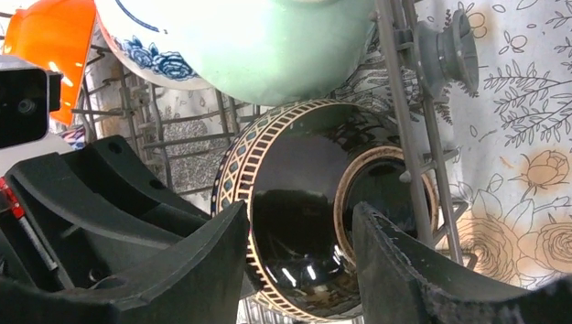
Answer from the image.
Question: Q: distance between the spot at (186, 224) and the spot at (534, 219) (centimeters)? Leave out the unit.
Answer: 17.4

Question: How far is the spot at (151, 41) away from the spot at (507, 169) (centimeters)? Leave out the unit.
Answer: 20.5

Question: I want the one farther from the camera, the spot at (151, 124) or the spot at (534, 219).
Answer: spot at (151, 124)

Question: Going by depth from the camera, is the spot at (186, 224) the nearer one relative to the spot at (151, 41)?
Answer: Yep

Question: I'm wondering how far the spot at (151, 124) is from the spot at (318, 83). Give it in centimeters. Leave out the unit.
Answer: 22.4

